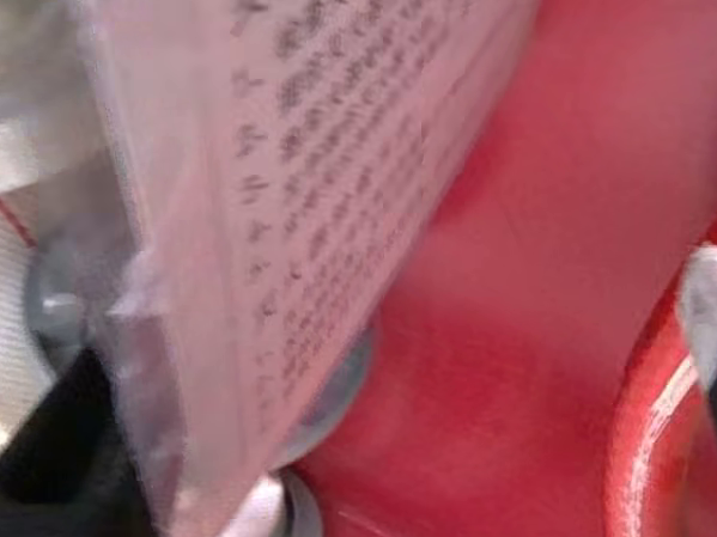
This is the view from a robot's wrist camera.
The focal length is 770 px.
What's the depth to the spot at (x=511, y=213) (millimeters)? 220 mm
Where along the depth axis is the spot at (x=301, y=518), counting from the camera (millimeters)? 414 mm
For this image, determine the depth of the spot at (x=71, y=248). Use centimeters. 22.4 cm
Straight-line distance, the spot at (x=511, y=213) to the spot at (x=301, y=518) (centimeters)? 25.6 cm
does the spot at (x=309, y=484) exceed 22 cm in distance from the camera yes
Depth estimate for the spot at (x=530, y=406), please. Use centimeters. 28.2 cm
